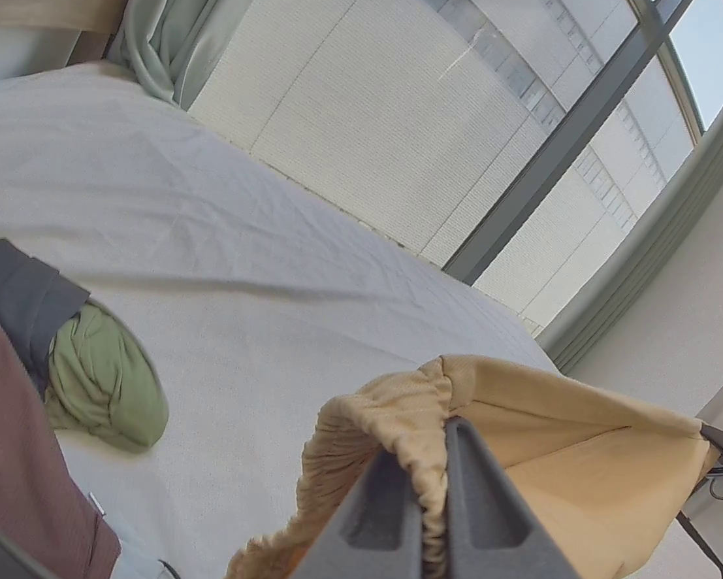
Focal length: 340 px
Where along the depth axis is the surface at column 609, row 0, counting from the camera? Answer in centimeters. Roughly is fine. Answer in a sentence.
The surface at column 609, row 0 appears at a camera distance of 93 cm.
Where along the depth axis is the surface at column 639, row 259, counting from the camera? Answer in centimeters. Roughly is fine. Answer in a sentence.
The surface at column 639, row 259 appears at a camera distance of 151 cm.
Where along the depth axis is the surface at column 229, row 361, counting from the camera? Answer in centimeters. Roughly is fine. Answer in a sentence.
The surface at column 229, row 361 appears at a camera distance of 41 cm.
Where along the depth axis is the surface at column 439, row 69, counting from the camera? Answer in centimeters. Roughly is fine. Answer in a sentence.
The surface at column 439, row 69 appears at a camera distance of 108 cm.
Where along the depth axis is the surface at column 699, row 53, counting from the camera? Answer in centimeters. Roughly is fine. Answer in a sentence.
The surface at column 699, row 53 appears at a camera distance of 102 cm.
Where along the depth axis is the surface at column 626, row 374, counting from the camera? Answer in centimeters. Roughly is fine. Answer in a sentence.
The surface at column 626, row 374 appears at a camera distance of 162 cm.
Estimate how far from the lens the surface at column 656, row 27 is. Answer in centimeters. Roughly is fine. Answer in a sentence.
In camera coordinates, the surface at column 656, row 27 has a depth of 91 cm.
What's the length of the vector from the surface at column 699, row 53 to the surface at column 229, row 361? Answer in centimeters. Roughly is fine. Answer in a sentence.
Measured point to point, the surface at column 699, row 53 and the surface at column 229, row 361 are 257 cm apart.
